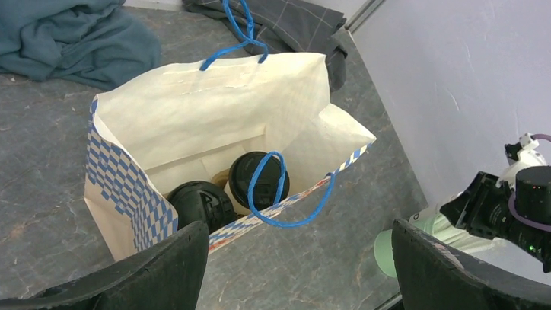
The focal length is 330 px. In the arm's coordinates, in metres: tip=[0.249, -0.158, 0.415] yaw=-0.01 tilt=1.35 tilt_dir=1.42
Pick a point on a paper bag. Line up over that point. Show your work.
Paper bag: at (186, 117)
Spot straight below the gripper: (151, 300)
Error right in the picture ~ -0.019 m, ignoring height (the point only appears right of the landing spot because of the viewpoint)
Error up in the picture ~ 0.198 m
Picture right, in the arm's axes = (cos(yaw), sin(yaw)) = (cos(-0.01), sin(-0.01)) = (1.000, -0.010)
Picture up, in the arm's axes = (-sin(yaw), cos(yaw)) = (0.010, 1.000)
Move = error right * picture right + error up * picture up = -0.019 * (1.000, -0.010) + 0.198 * (0.010, 1.000) = (-0.017, 0.198) m
Target = tip + move = (0.249, -0.158) + (-0.017, 0.198) = (0.232, 0.040) m
Distance to move = sqrt((-0.017)**2 + 0.198**2) = 0.199 m
Lined up before the move (within 0.02 m)? 0.199 >= 0.02, so no
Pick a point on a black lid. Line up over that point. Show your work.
Black lid: at (244, 165)
Spot straight below the gripper: (151, 300)
Error right in the picture ~ 0.071 m
Error up in the picture ~ 0.170 m
Picture right, in the arm's axes = (cos(yaw), sin(yaw)) = (cos(-0.01), sin(-0.01)) = (1.000, -0.010)
Picture up, in the arm's axes = (-sin(yaw), cos(yaw)) = (0.010, 1.000)
Move = error right * picture right + error up * picture up = 0.071 * (1.000, -0.010) + 0.170 * (0.010, 1.000) = (0.073, 0.169) m
Target = tip + move = (0.249, -0.158) + (0.073, 0.169) = (0.322, 0.011) m
Distance to move = sqrt(0.073**2 + 0.169**2) = 0.184 m
Lined up before the move (within 0.02 m)? 0.184 >= 0.02, so no
